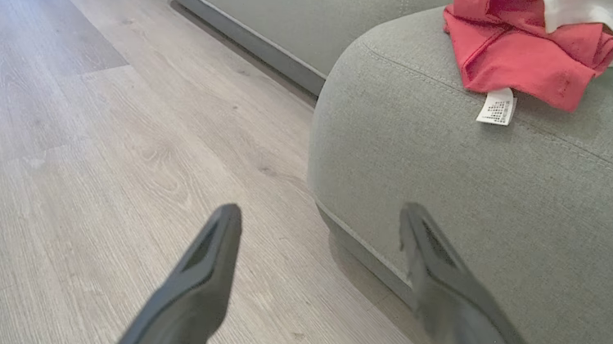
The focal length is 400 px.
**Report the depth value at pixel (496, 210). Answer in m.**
about 0.338 metres

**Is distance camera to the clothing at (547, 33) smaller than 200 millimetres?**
nope

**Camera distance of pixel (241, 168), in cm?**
about 79.2 centimetres

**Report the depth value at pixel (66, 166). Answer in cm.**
about 77.1 centimetres

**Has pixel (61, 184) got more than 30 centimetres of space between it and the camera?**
yep

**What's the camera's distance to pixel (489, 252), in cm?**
about 35.5 centimetres

